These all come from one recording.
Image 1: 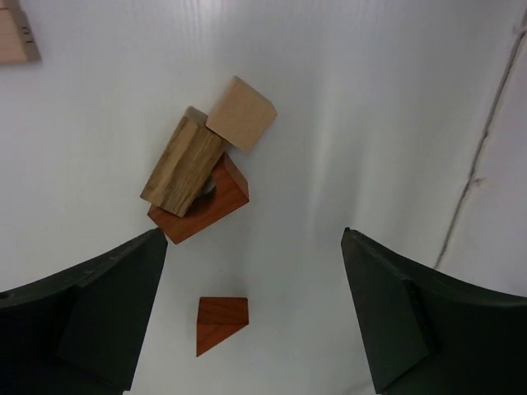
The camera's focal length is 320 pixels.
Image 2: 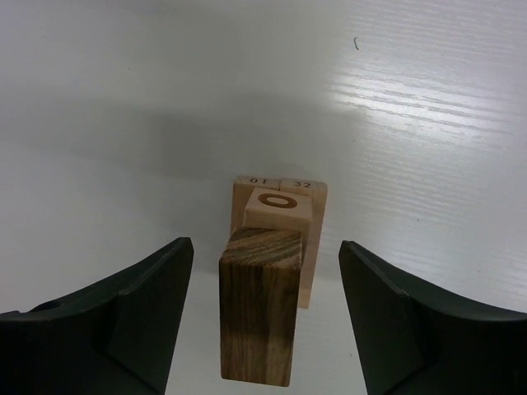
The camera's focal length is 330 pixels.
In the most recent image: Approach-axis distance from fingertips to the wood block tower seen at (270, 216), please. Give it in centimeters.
0.6
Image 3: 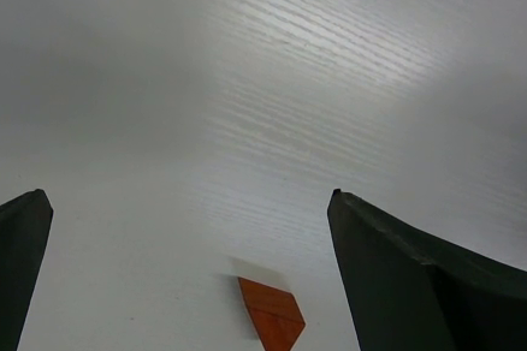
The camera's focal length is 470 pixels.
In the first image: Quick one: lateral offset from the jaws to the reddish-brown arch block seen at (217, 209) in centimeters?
left by 2.5
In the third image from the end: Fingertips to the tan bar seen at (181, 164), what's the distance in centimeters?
7.0
